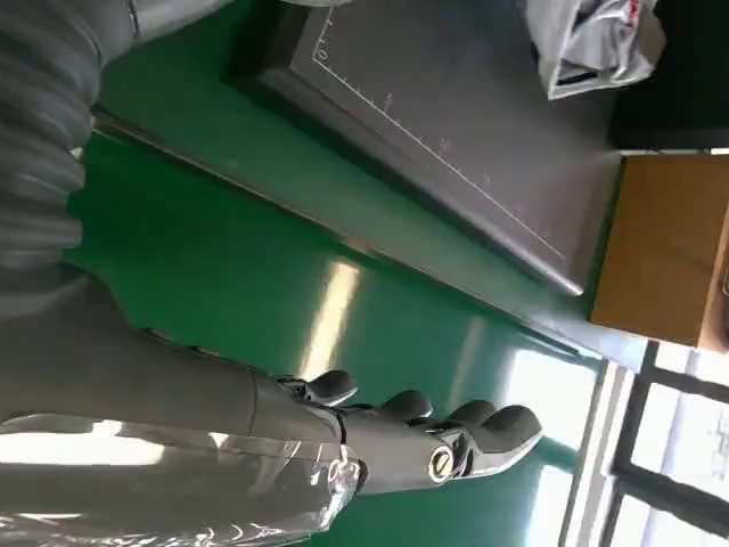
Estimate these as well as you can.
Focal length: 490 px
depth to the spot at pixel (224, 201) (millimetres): 284
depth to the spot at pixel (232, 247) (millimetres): 291
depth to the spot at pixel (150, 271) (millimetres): 265
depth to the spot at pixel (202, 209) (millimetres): 276
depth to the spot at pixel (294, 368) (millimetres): 337
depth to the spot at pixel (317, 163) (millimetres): 293
